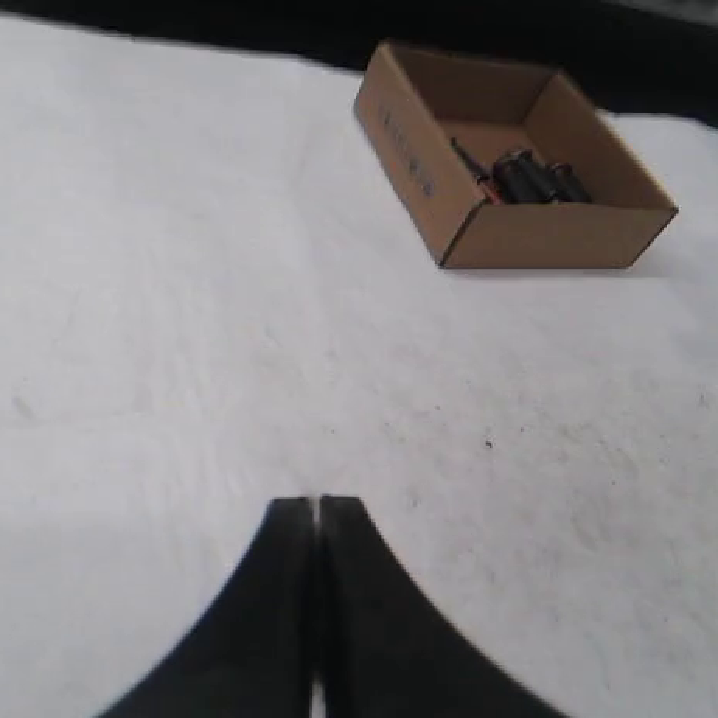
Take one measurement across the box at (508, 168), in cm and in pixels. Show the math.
Physical size ≈ 17.8 cm
Edge pixels: (375, 147), (665, 193)
Apparent size = √((665 − 375)² + (193 − 147)²) = 294 px
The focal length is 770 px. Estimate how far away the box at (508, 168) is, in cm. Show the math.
Depth = focal length × physical size / apparent size = 770 × 17.8 / 294 = 46.6 cm
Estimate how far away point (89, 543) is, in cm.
25.0
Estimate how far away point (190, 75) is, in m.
0.436
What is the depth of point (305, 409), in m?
0.317
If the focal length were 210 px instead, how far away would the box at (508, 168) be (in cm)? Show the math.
Depth = focal length × physical size / apparent size = 210 × 17.8 / 294 = 12.7 cm
